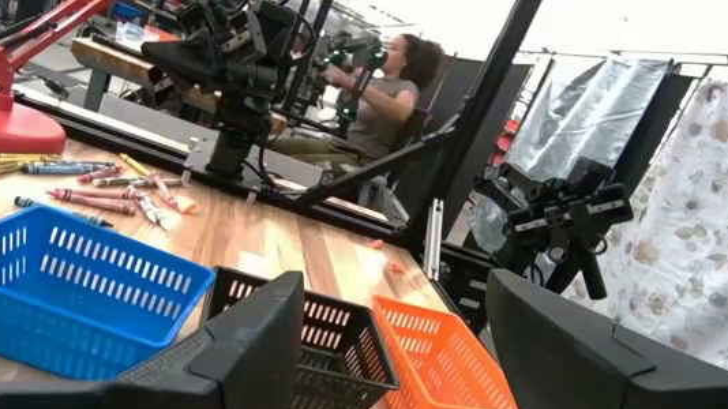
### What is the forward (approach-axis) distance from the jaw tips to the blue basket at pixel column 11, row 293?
0.131 metres from the fingertips.

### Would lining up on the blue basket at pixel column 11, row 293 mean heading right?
Nope.

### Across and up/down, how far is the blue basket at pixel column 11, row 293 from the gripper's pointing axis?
The gripper should go 0.217 metres to the left and 0.077 metres down.

